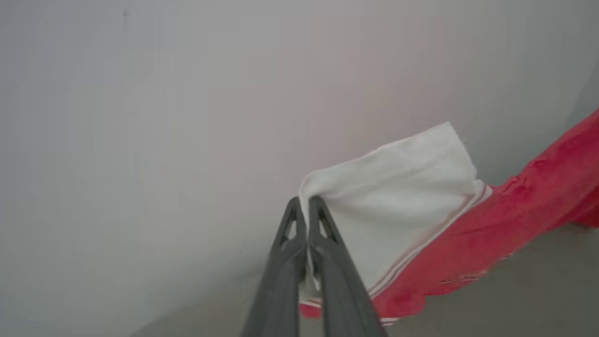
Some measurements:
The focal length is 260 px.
> Has the surface at (165, 15) got more than 20 centimeters of space between it and the camera?
Yes
> depth from camera for the surface at (354, 75)
31.9 centimeters
> Find the depth of the surface at (341, 33).
28.6 centimeters
> How far off is the surface at (368, 36) from whoever took this picture?
29.3 centimeters
